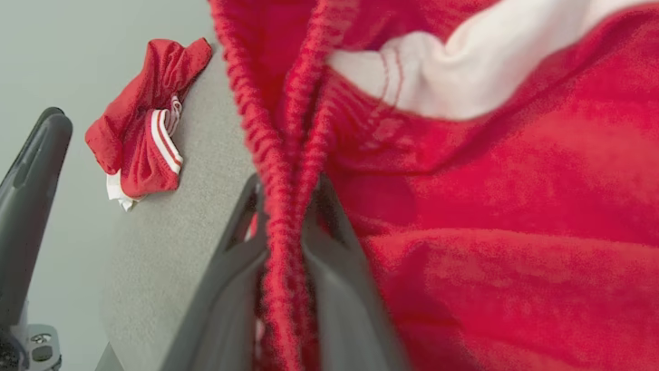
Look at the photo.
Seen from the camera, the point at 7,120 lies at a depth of 77.6 cm.
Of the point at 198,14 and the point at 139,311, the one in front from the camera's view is the point at 139,311.
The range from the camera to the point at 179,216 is 35.1 cm.
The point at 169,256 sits 34.0 cm from the camera.
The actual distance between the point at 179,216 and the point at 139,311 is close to 8.1 cm.
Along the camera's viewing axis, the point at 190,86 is 45.7 cm out.
